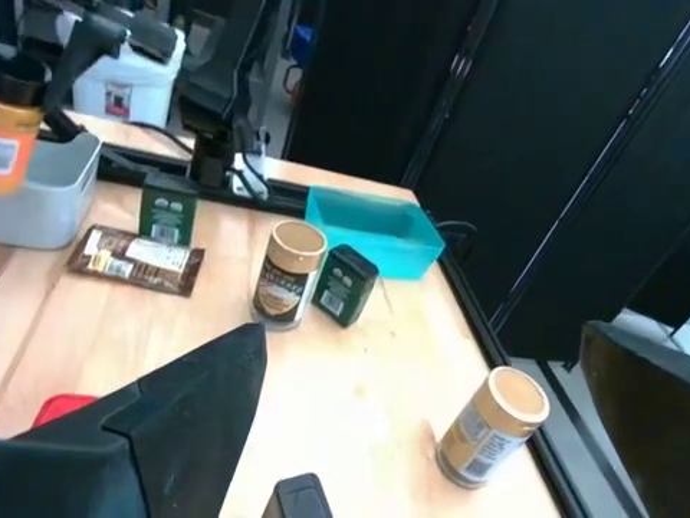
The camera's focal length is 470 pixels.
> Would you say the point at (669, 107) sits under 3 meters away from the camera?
yes
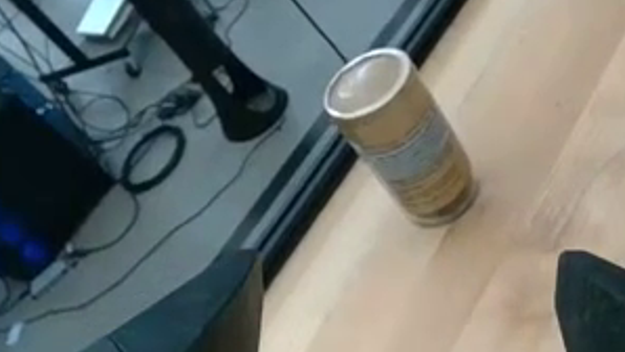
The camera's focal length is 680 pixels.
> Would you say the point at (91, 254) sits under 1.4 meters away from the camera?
no
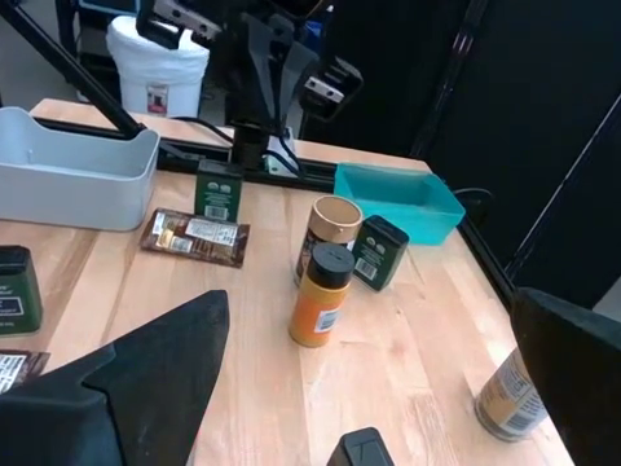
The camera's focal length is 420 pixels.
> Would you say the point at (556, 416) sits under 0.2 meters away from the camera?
yes
